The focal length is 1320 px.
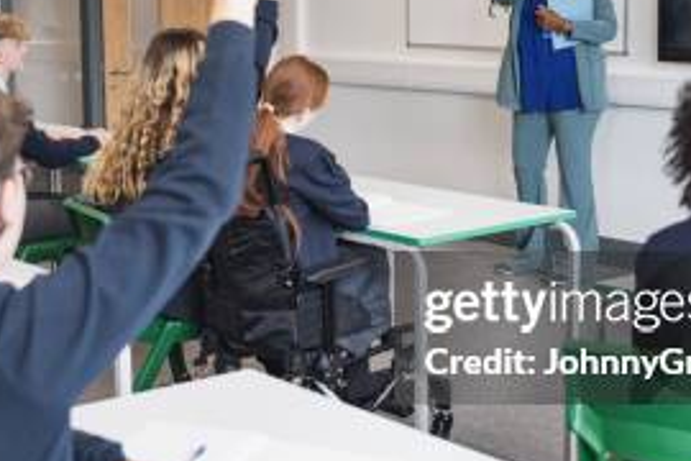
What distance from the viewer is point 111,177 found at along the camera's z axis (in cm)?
363

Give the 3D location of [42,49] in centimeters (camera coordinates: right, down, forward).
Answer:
(-177, -105, 753)

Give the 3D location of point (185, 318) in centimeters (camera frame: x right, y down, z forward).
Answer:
(-46, 25, 379)

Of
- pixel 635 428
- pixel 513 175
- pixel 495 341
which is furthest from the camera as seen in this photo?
pixel 513 175

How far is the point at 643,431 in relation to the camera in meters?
2.28

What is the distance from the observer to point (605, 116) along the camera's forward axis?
6465 millimetres

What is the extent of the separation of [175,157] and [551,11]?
4.72m

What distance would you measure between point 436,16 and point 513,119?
977 mm

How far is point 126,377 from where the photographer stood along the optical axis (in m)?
3.72

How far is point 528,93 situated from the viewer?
20.5ft

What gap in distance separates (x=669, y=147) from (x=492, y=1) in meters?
3.84

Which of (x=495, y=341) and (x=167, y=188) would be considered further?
(x=495, y=341)

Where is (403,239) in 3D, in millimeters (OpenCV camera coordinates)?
(155, 23, 3596)

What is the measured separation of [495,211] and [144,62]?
1.14 m

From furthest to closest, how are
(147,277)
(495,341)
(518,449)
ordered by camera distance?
(495,341), (518,449), (147,277)

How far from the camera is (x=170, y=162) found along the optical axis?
1.53m

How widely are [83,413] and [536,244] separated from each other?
4432 millimetres

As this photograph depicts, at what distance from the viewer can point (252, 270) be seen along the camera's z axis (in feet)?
11.4

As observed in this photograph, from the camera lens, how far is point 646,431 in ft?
7.48

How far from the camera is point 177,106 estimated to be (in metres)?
3.58

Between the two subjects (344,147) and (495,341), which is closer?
(495,341)

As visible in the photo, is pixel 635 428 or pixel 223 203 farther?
pixel 635 428

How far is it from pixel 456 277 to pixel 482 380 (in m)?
1.47
